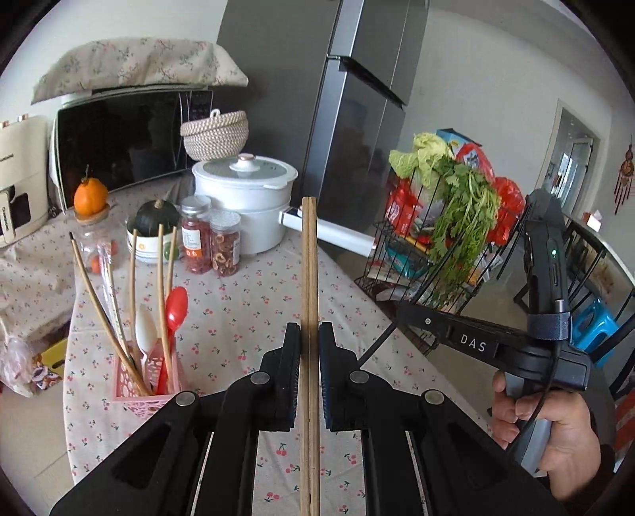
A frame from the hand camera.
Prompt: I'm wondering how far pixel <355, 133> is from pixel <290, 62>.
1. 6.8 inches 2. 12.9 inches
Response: 2. 12.9 inches

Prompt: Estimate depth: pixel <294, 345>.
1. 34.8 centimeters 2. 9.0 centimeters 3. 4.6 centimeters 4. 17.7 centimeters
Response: 2. 9.0 centimeters

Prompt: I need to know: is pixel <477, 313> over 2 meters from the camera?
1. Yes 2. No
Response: 2. No

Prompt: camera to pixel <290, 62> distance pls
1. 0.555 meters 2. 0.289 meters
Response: 1. 0.555 meters

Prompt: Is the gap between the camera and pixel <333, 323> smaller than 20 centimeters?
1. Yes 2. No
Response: 2. No

